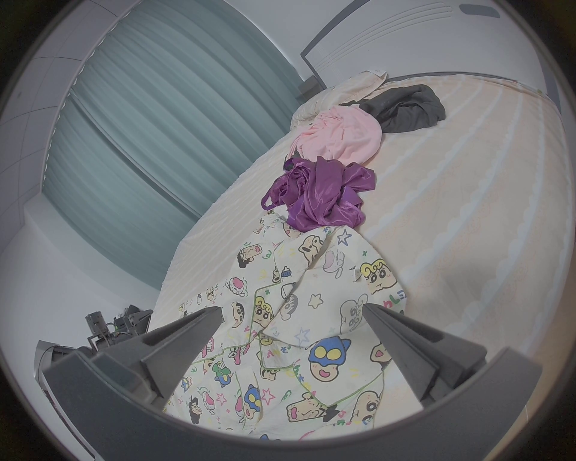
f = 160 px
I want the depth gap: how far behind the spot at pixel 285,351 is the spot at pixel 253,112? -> approx. 101.2 centimetres
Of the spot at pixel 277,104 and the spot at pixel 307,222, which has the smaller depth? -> the spot at pixel 307,222
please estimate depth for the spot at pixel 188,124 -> approx. 108.0 centimetres
